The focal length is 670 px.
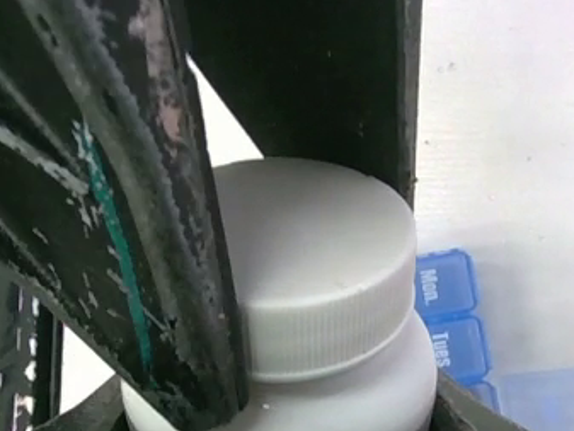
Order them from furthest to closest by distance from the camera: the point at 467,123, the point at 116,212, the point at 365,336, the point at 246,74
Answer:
the point at 467,123, the point at 246,74, the point at 365,336, the point at 116,212

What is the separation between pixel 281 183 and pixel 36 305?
27.1 cm

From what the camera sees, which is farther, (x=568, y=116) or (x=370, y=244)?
(x=568, y=116)

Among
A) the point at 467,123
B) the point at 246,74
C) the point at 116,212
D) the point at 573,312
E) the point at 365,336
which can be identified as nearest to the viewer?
the point at 116,212

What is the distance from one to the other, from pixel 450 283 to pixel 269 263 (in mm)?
215

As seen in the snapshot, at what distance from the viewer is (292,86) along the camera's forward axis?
105 millimetres

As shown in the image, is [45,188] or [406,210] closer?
[45,188]

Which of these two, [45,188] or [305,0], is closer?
[45,188]

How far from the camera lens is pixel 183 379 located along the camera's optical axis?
73 millimetres

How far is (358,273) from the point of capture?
0.08 meters

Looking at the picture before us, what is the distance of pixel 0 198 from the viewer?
68 millimetres

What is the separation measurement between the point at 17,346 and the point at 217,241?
0.980 feet

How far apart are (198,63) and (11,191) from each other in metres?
0.05

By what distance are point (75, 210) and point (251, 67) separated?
5.2 centimetres

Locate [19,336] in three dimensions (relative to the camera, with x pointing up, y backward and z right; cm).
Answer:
(-6.1, -33.1, -13.5)

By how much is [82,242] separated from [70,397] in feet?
0.94

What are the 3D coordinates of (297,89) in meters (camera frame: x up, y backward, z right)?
(0.019, -0.104, 0.002)

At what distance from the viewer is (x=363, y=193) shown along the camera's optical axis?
3.79 inches

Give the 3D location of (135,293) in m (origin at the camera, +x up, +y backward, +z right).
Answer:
(-0.008, -0.066, -0.015)

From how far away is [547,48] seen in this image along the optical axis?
318mm

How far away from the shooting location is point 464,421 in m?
0.10

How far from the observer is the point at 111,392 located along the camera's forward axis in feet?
0.37

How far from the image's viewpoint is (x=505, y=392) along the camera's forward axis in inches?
10.67
